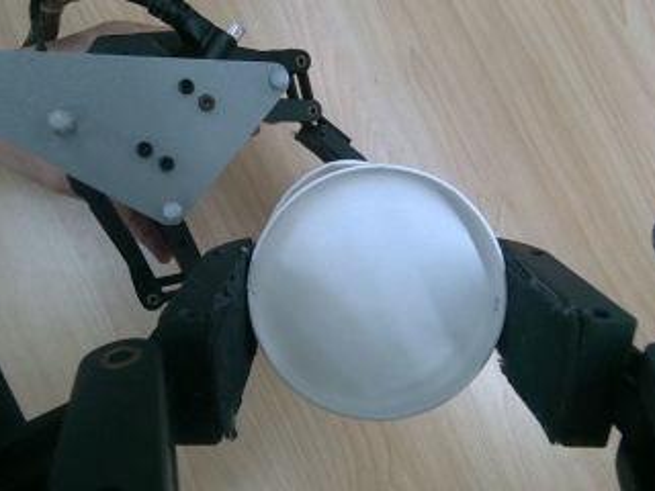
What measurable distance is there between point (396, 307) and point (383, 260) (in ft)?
0.03

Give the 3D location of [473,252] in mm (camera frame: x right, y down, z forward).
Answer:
(30, 1, 92)

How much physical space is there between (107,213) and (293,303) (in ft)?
0.38

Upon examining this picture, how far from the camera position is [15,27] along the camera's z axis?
341 mm

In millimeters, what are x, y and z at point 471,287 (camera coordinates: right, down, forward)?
(30, 9, 92)

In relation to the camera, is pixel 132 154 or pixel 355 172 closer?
pixel 355 172

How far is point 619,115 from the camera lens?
34.3 cm

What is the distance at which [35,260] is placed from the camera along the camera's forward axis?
0.34 m

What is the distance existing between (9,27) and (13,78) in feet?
1.00

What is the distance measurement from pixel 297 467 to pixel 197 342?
307 mm

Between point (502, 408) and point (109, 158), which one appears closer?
point (109, 158)

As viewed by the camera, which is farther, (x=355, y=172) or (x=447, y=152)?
(x=447, y=152)

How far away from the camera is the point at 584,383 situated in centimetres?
7.0

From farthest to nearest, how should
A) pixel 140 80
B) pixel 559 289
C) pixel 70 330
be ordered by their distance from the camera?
pixel 70 330 → pixel 140 80 → pixel 559 289

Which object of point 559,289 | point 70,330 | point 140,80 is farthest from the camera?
point 70,330

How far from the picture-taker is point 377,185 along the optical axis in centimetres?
9.1

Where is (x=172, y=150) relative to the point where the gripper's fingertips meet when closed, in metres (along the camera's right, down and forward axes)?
(-0.059, -0.036, 0.029)

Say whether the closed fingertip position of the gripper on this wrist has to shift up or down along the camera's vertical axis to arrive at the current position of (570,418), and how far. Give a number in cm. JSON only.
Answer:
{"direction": "down", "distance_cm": 2.2}

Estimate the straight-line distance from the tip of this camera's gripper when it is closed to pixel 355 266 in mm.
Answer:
21

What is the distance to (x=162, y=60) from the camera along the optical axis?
0.426 feet

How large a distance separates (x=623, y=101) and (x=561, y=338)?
0.36m

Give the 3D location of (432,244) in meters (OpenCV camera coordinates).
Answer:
(0.022, 0.000, 0.092)

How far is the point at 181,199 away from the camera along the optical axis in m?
0.15

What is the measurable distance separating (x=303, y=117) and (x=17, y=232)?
26.7cm

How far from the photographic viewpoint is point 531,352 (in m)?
0.08

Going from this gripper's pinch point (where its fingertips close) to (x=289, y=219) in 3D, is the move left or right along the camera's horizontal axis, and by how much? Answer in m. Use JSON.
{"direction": "left", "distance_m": 0.018}

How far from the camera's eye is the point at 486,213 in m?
0.34
